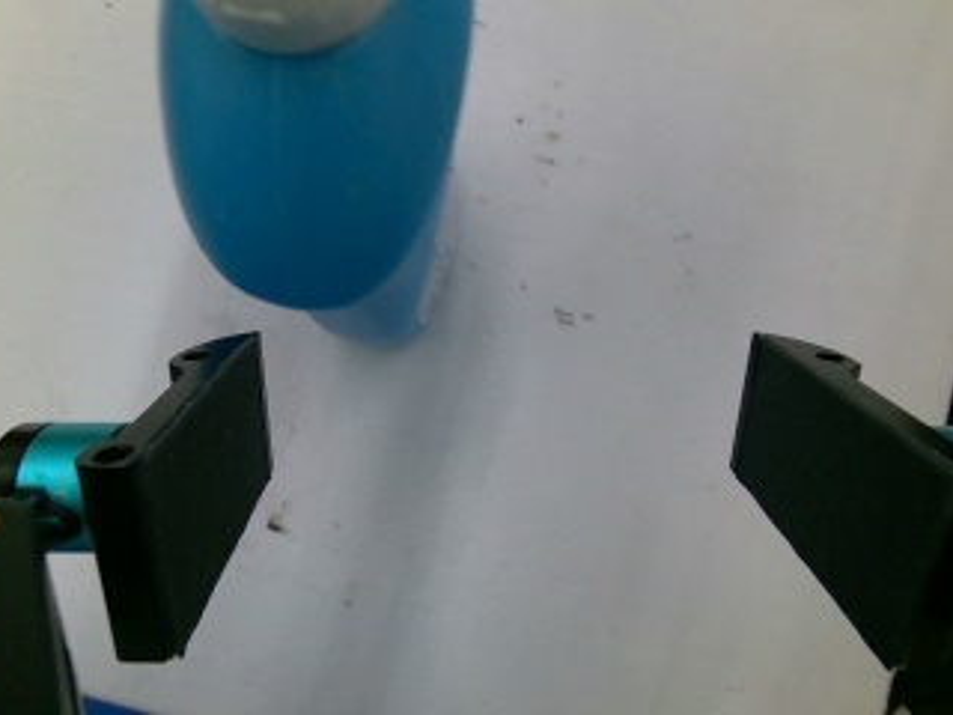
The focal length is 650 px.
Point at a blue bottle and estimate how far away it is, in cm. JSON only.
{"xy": [314, 84], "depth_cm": 9.4}
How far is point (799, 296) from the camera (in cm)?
26.7
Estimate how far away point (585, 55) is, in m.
0.268
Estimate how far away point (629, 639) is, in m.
0.263
